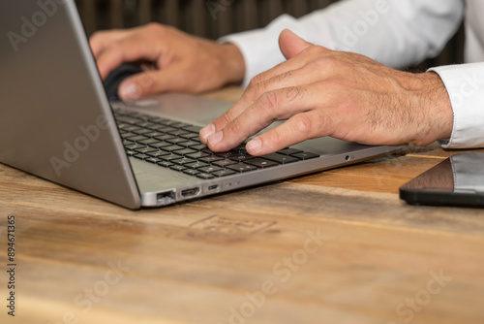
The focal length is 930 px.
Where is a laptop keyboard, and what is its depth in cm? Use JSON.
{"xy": [190, 148], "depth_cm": 84.6}
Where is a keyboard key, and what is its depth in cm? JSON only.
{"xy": [281, 158], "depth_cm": 81.0}
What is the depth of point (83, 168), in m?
0.749
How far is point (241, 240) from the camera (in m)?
0.675
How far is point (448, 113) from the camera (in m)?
0.879
